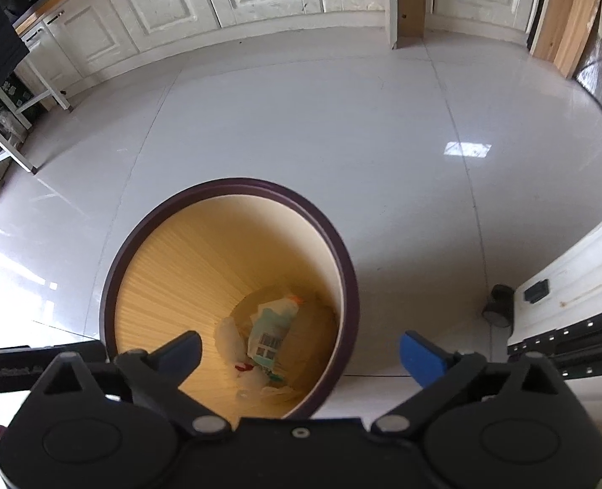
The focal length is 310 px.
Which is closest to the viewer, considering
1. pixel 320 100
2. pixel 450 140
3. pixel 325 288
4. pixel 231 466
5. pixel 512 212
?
pixel 231 466

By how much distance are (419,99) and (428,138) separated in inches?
5.15

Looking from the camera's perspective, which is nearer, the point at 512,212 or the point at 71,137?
the point at 512,212

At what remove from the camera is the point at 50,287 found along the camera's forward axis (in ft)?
1.989

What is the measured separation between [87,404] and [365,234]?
19.53 inches

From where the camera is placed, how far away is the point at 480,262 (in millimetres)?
462

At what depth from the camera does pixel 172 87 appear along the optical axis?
83.4 centimetres

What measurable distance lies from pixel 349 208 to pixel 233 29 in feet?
2.586

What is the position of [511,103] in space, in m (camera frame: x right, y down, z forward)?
(0.524, -0.360, 0.596)

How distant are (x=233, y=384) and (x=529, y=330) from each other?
0.399m

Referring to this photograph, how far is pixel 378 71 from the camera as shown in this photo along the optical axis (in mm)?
697

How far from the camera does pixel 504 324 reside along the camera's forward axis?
0.391 m

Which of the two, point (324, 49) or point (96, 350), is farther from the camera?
point (324, 49)

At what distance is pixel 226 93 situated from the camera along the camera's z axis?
2.480ft

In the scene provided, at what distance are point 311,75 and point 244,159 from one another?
310mm

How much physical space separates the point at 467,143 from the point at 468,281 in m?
0.303

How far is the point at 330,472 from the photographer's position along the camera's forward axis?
42 mm

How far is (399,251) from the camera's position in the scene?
1.629 ft

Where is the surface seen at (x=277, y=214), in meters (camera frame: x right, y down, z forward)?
(-0.022, -0.029, 0.301)

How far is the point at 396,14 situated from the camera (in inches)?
25.13

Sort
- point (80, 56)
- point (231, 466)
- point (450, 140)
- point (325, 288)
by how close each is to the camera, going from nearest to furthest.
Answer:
point (231, 466)
point (325, 288)
point (450, 140)
point (80, 56)

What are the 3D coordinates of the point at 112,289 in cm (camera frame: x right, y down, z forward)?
(-18.9, 4.4, 27.2)

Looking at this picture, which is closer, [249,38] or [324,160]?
[324,160]
